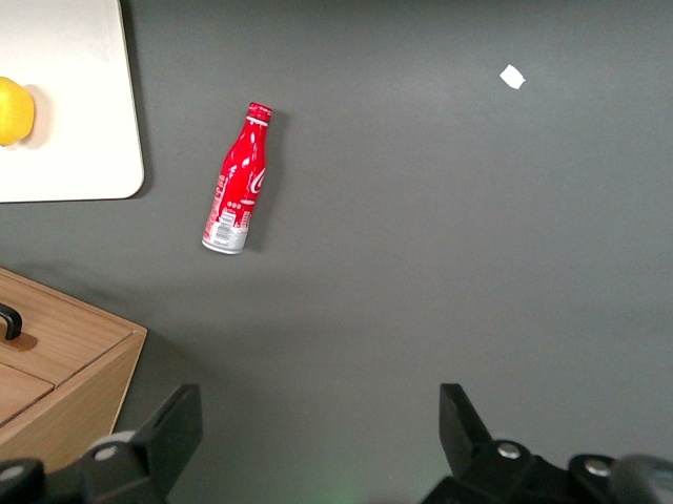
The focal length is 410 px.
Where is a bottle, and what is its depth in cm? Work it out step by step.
Pixel: (244, 165)
Opposite edges: (220, 251), (261, 105)
Apparent size = √((261 − 220)² + (251 − 105)²) = 152 px
True size ≈ 18.3 cm
Distance = focal length × true size / apparent size = 410 × 18.3 / 152 = 49.4 cm
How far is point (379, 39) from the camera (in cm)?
49.1
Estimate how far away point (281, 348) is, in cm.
58.3
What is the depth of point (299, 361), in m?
0.59
